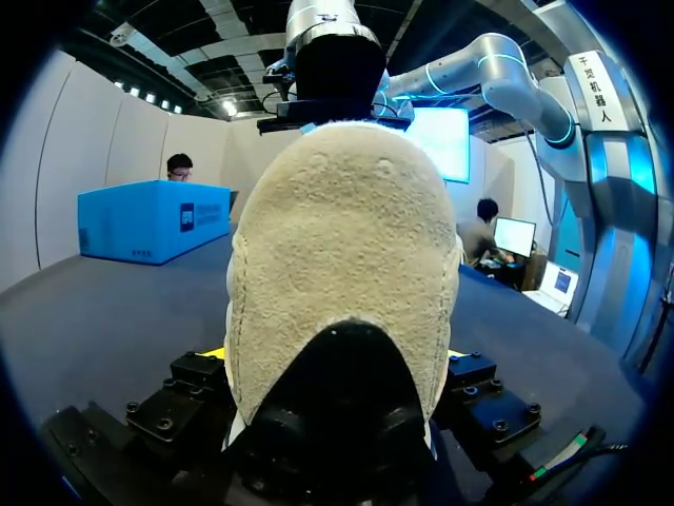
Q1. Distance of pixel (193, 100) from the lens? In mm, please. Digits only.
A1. 3646

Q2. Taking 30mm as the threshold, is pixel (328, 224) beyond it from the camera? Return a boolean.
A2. true

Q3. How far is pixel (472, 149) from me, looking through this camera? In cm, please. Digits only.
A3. 190.6

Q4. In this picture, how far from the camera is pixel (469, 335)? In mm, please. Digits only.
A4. 184

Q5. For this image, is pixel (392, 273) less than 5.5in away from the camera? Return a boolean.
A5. true

